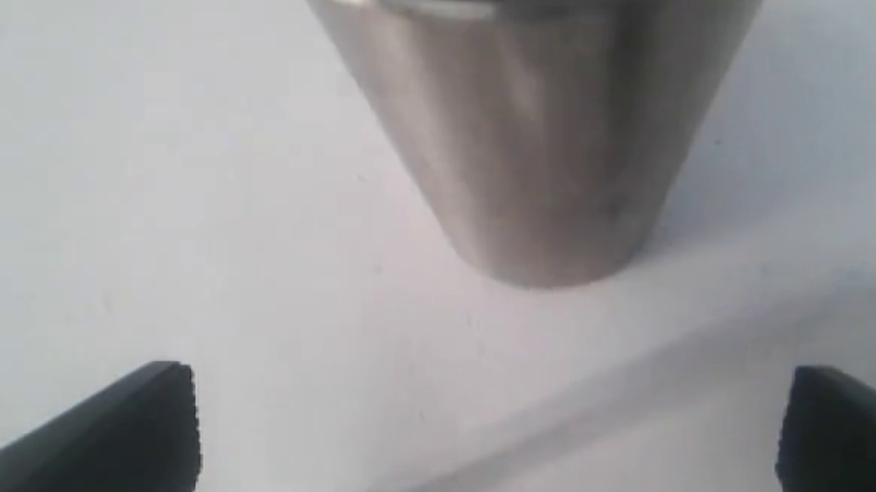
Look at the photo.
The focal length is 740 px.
Q1. Operator question: is the white tray @ (626, 489) to the gripper's left in this view?
A1. no

Q2. Up or down in my own frame, to aim at the white tray @ (626, 489)? Answer in a sentence.
A2. Seen from the hand camera, aiming at the white tray @ (626, 489) calls for a shift down.

Q3. how far till the fingertips are even with the white tray @ (626, 489)
(Unit: millimetres) Answer in a sentence.
A3. The remaining forward travel before the fingers are even with the white tray @ (626, 489) is 33 mm.

